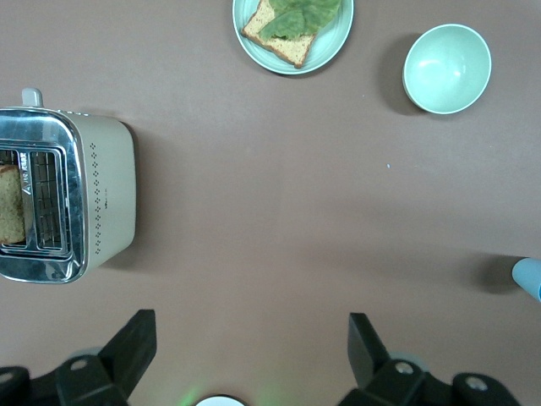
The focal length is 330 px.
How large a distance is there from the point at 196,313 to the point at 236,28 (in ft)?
1.763

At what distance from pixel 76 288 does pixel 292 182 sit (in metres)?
0.492

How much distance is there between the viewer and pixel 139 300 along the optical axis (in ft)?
2.189

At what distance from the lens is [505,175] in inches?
23.24

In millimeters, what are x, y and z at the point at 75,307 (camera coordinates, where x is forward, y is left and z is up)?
(675, 411, -210)

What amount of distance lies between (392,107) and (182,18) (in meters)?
0.399

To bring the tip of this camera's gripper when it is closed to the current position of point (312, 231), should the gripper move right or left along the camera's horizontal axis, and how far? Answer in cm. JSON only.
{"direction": "right", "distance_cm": 8.5}

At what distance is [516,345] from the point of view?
2.134 feet

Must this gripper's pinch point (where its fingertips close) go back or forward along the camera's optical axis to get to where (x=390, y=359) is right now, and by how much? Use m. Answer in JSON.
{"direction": "back", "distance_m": 0.050}

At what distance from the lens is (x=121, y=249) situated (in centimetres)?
58.8

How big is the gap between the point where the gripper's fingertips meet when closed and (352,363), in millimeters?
50

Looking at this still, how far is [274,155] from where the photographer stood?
601mm

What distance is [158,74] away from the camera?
0.583 m

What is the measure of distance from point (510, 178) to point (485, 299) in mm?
236

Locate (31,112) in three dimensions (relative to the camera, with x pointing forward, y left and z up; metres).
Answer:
(0.432, 0.321, 0.125)

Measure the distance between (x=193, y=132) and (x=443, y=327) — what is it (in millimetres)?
618

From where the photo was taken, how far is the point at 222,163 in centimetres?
60.8

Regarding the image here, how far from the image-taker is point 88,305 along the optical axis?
0.674 m

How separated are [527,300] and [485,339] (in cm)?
10.9

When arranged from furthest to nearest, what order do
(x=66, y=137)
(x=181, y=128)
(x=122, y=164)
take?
1. (x=181, y=128)
2. (x=122, y=164)
3. (x=66, y=137)

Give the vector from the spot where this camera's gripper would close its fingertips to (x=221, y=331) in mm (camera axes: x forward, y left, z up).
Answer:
(508, 95, -194)

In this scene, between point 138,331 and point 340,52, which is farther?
point 340,52

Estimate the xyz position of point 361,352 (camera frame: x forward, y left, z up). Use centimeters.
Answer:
(12.7, -3.4, -5.7)

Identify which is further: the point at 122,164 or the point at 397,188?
the point at 397,188

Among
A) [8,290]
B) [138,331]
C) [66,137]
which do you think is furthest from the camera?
[8,290]

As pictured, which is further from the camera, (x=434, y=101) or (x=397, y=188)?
(x=397, y=188)

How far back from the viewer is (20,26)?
0.577 m
